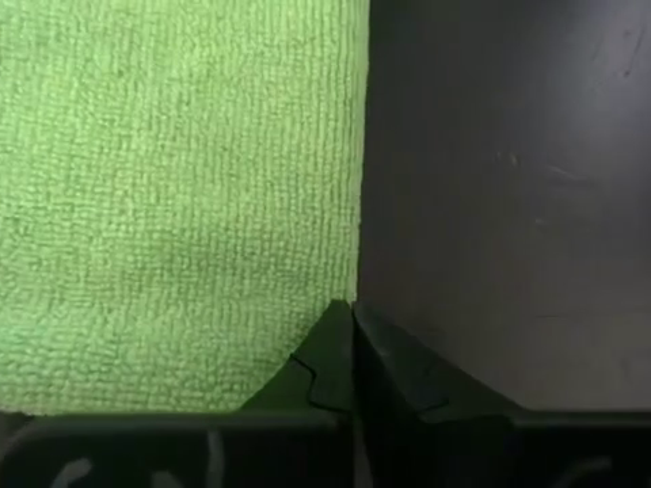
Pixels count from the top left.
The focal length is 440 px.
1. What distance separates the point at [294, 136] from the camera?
I'd say 11.6 centimeters.
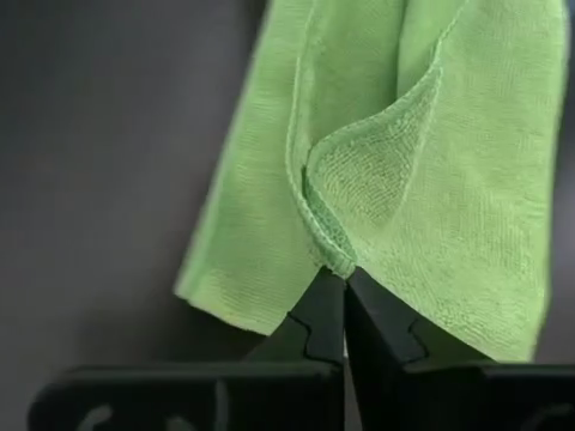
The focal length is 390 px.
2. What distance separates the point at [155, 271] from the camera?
I'd say 15.5 centimeters.
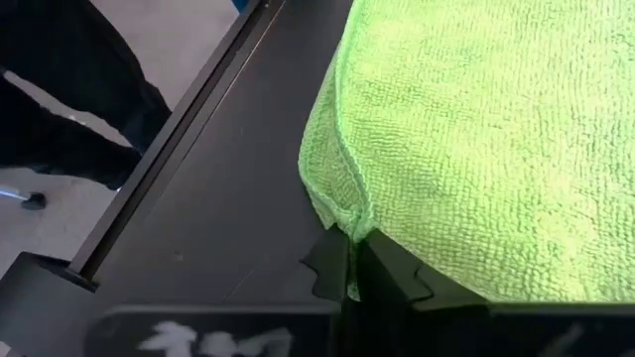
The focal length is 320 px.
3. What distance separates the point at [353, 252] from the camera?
I'd say 9.0 centimeters.
